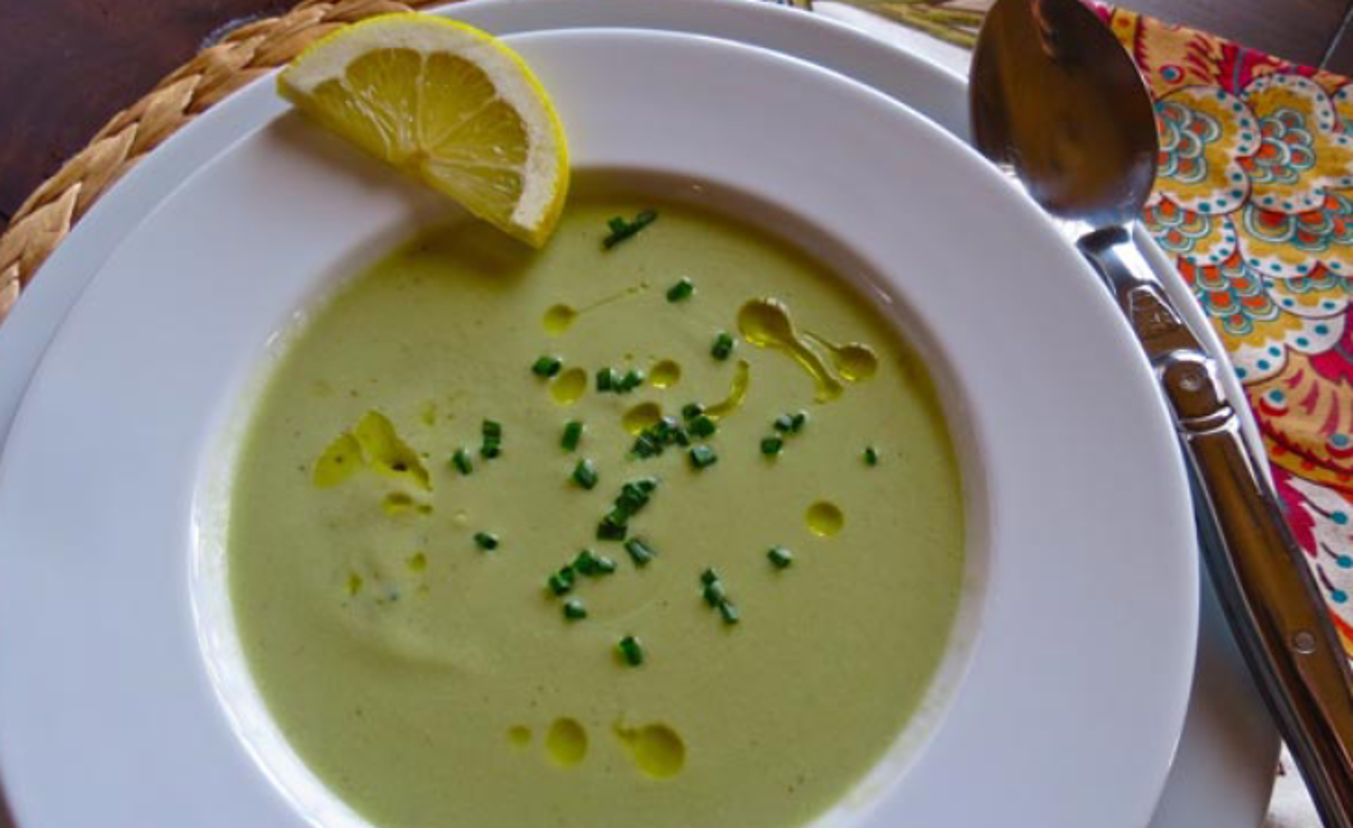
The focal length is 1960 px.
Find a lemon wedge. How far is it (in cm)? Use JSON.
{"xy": [440, 113], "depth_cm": 37.5}
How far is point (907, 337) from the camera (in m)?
0.374
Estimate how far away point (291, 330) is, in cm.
37.5
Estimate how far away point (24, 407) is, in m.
0.352
